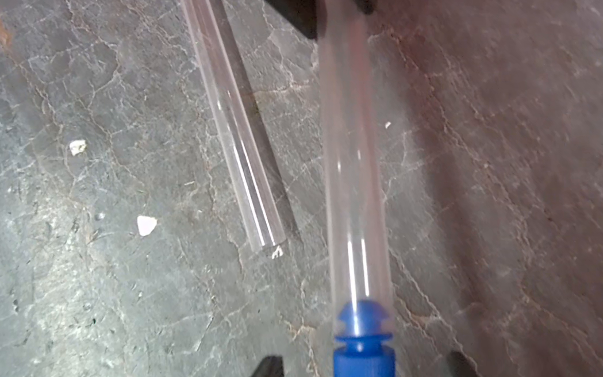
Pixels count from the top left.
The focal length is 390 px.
Give the 3D distance separating the blue stopper near (362, 376) and the spot at pixel (285, 317). No need to be exact. Answer: 89 millimeters
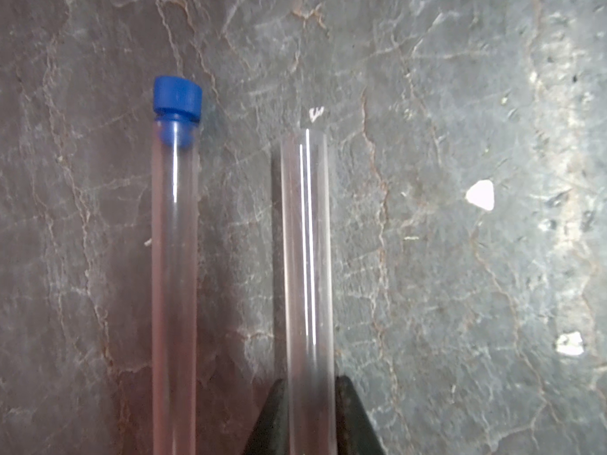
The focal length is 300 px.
Give the 3D distance separating the grey cracked-stone counter near (488, 75) and the spot at pixel (323, 247). No need to be exact. Answer: 73 millimeters
